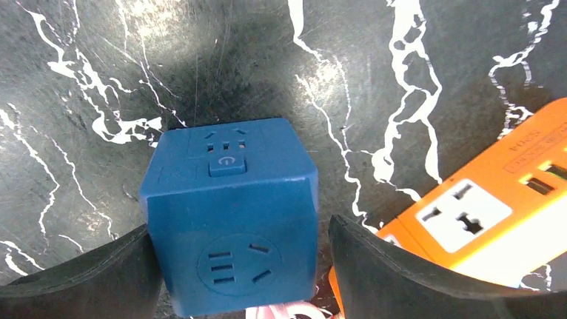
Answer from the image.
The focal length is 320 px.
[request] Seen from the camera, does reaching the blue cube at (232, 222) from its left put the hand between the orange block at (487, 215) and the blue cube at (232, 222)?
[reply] No
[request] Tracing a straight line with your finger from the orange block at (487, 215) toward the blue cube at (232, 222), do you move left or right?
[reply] Left
